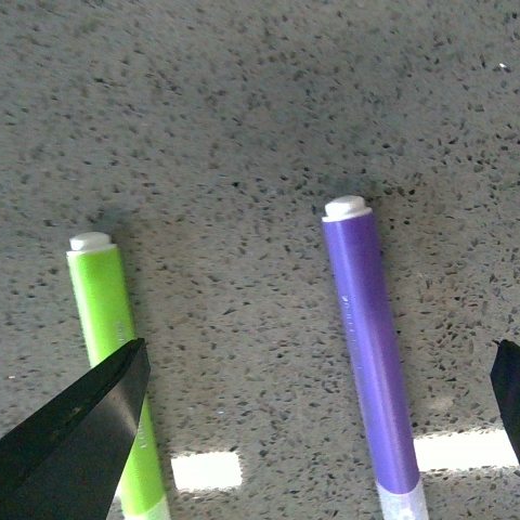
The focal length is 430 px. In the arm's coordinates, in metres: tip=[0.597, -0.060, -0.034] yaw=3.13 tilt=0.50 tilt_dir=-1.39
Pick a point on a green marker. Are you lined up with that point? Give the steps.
Green marker: at (95, 264)
Spot straight below the gripper: (314, 326)
Offset right in the image ≈ -0.067 m
Offset up in the image ≈ 0.018 m
Image right, in the arm's axes = (cos(yaw), sin(yaw)) = (cos(3.13), sin(3.13)) = (-1.000, 0.012)
Image up, in the arm's axes = (-sin(yaw), cos(yaw)) = (-0.012, -1.000)
Move = offset right × image right + offset up × image up = -0.067 × (-1.000, 0.012) + 0.018 × (-0.012, -1.000) = (0.067, -0.019) m
Goal = tip + move = (0.597, -0.060) + (0.067, -0.019) = (0.664, -0.079) m
Distance to move = √(0.067² + (-0.019)²) = 0.070 m
Lined up (within 0.02 m)? 0.070 ≥ 0.02, so no
